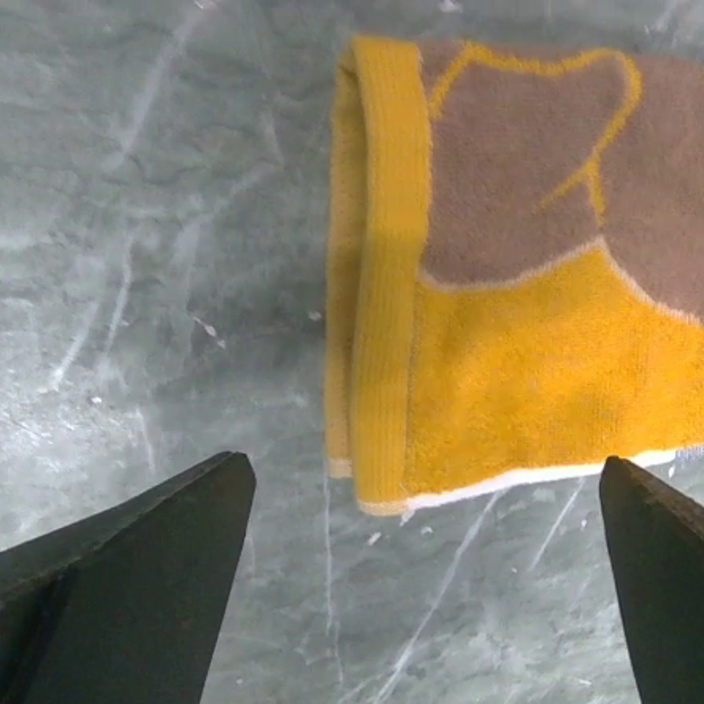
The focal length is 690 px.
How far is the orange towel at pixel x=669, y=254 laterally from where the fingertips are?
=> right by 0.069m
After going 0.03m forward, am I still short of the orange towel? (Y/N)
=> Y
